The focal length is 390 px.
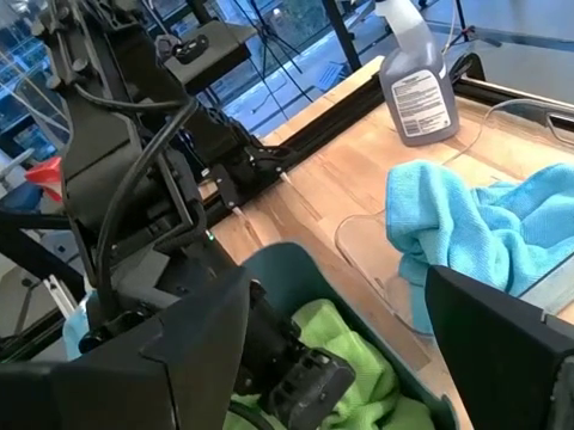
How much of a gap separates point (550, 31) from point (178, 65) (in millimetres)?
2123

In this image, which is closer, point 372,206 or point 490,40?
point 372,206

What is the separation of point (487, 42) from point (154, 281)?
107.47 inches

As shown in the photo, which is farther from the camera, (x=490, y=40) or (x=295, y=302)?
(x=490, y=40)

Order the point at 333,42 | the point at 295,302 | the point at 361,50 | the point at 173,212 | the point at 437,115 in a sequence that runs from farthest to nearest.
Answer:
1. the point at 333,42
2. the point at 361,50
3. the point at 437,115
4. the point at 295,302
5. the point at 173,212

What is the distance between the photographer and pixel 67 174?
256mm

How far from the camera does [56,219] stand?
2.117 feet

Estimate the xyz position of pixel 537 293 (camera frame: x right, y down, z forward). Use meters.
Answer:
(0.198, 0.062, 0.294)

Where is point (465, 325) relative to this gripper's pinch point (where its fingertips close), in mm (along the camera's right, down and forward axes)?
(23, 6, -26)

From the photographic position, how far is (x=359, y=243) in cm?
51.9

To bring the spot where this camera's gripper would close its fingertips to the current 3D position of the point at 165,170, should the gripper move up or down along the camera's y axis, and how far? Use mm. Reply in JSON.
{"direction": "up", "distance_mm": 47}

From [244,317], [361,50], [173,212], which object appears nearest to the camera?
[244,317]

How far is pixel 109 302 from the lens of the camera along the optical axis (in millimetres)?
201

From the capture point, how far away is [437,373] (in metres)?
0.355

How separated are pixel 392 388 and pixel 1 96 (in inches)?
151.66

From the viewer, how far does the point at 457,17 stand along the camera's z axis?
8.702 ft

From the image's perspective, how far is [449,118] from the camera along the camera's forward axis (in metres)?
0.556

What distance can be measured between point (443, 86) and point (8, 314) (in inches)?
139.72

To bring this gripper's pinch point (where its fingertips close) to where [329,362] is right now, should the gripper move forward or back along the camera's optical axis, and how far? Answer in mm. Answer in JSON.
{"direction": "forward", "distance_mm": 149}

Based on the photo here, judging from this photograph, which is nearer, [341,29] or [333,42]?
[341,29]

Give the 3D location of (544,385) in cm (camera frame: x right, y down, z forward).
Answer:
(4.1, 2.7, 5.9)

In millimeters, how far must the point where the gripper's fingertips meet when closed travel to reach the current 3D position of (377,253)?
395

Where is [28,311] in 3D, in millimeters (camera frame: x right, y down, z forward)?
(-1913, 713, 2945)

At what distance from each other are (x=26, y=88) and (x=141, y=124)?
3.021 meters

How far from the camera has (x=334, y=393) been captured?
0.253m

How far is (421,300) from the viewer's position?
1.236ft

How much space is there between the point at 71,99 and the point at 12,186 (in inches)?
139.85
